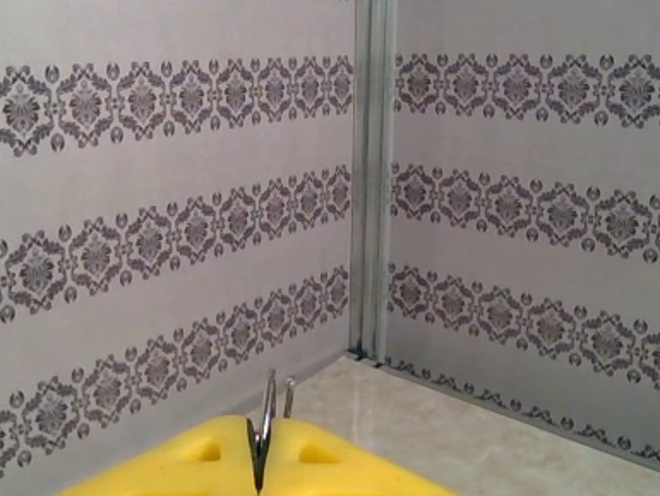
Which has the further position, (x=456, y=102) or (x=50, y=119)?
(x=456, y=102)

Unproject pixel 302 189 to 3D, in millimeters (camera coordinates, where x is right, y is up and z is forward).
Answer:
(-34, 70, 803)

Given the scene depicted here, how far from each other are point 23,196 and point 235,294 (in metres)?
0.28

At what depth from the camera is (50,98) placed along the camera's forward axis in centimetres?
52.5

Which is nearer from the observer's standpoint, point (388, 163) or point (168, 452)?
point (168, 452)

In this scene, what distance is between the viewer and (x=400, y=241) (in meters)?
0.89

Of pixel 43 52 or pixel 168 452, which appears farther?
pixel 43 52

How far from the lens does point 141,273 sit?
0.63 metres

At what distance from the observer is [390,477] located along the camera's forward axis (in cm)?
7.7

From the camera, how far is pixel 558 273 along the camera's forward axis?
0.77 metres

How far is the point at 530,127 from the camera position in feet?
2.47

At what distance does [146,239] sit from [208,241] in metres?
0.08

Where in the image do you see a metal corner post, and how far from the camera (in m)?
(369,69), 0.835 m

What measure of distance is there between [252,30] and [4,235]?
33.4 cm

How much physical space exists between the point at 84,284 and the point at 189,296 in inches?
5.09

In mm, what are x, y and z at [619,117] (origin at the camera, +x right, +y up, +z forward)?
(287, 131, 698)

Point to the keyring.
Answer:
(266,407)

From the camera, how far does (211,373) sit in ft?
2.41

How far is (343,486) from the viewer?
0.244 feet
